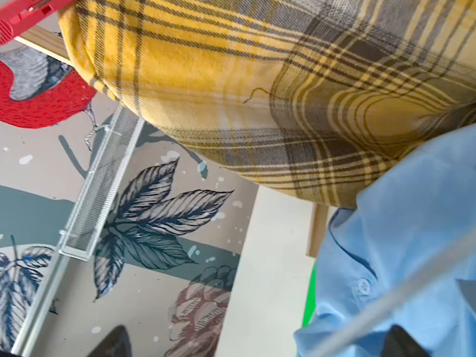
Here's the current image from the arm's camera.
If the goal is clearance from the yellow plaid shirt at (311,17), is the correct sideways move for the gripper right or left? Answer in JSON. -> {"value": "left"}
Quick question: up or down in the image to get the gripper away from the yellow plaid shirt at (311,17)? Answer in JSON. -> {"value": "down"}
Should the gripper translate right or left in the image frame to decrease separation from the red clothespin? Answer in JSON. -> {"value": "left"}
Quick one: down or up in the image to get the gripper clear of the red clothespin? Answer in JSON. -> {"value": "down"}
